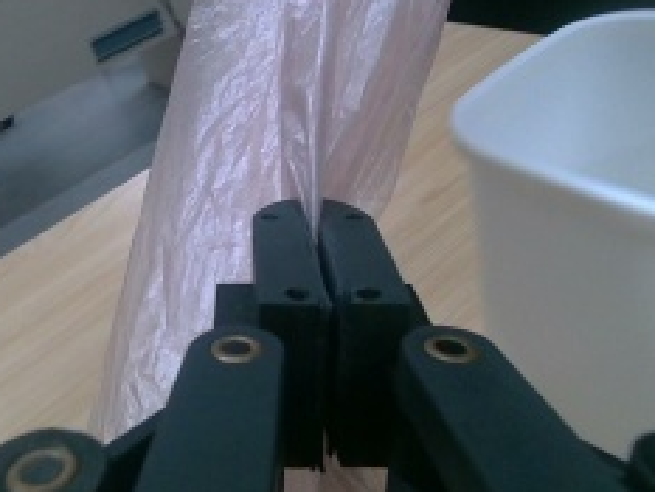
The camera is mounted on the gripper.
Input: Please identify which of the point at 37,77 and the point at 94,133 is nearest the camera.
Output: The point at 37,77.
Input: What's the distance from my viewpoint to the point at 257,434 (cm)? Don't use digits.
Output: Six centimetres.
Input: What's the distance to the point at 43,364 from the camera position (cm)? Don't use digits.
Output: Thirty-eight centimetres.
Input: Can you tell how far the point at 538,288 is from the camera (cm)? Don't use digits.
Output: Twenty-four centimetres.
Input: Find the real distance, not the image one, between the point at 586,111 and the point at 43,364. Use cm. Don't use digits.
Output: Thirty-four centimetres.
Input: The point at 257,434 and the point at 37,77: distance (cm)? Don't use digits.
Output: One hundred sixty centimetres.
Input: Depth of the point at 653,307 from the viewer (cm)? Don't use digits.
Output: Twenty-one centimetres.
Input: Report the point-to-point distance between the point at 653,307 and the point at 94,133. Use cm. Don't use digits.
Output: Two hundred centimetres.
